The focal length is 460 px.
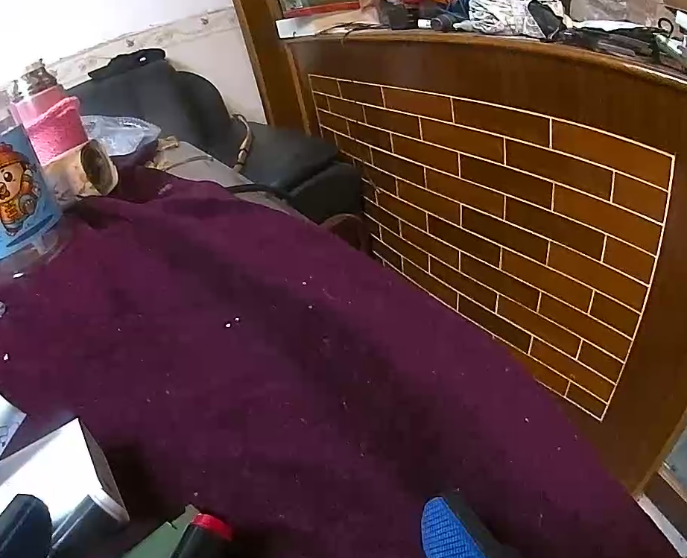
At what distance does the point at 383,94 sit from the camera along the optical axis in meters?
0.919

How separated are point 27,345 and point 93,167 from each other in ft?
0.813

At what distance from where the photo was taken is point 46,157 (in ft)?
1.351

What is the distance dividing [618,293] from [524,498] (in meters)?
0.646

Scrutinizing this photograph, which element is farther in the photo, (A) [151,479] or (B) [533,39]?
(B) [533,39]

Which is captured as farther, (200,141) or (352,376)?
(200,141)

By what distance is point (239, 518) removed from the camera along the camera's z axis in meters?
0.142

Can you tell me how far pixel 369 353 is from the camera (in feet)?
0.610

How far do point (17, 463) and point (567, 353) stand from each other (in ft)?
2.811

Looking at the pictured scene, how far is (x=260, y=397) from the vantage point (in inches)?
7.49

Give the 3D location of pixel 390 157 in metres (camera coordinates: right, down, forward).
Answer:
(0.110, -0.269, 0.997)

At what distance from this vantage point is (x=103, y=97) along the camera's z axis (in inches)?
49.14

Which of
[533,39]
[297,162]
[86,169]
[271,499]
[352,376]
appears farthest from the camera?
[297,162]

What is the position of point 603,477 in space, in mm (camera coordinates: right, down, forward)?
(102, 65, 141)

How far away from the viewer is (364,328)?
19.5cm

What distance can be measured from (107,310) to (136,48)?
1523 millimetres

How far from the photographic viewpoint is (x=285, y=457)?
0.164 metres

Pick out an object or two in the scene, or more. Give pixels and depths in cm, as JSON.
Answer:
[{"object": "wooden counter", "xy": [518, 190], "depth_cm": 73.5}]
